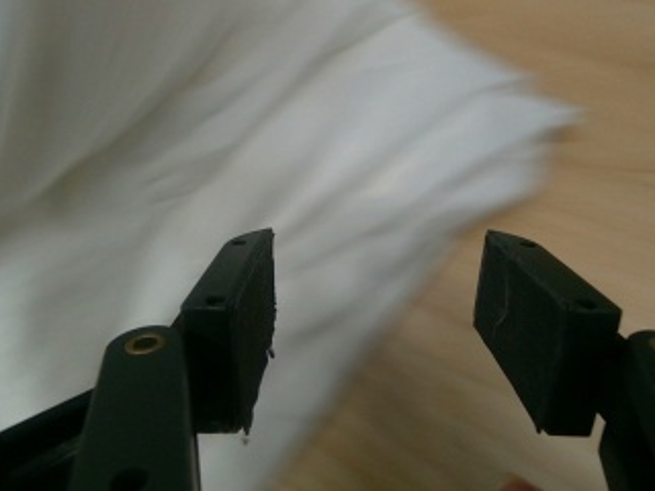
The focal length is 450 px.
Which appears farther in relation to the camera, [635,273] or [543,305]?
[635,273]

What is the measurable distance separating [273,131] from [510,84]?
10.3cm

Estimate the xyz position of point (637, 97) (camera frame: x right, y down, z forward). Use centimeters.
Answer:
(12.7, -6.1, 18.0)

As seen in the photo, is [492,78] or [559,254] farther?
[492,78]

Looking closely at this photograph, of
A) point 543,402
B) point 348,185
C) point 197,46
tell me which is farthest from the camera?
point 197,46

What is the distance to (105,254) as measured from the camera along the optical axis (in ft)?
0.542

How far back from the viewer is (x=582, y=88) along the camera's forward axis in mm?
185

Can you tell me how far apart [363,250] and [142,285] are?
7.9cm

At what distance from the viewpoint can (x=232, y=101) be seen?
7.70 inches

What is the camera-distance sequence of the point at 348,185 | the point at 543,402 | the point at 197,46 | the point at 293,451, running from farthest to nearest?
the point at 197,46 > the point at 348,185 > the point at 293,451 > the point at 543,402

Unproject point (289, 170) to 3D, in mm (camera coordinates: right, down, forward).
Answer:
(-14, -29, 170)

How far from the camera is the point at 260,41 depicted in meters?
0.218

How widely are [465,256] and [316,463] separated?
0.079 meters

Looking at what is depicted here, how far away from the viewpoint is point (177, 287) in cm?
15.4

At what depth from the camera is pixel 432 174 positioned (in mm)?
164

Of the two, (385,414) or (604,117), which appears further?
(604,117)

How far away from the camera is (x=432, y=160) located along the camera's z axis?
0.549 feet

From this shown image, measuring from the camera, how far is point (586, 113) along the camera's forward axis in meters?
0.178

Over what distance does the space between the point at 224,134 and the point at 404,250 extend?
0.092 metres

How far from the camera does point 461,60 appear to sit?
0.200 meters

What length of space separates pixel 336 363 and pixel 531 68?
0.510 ft

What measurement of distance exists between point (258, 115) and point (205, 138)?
2.4 centimetres

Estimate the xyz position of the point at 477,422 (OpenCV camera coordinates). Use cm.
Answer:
(4.1, 4.9, 12.2)
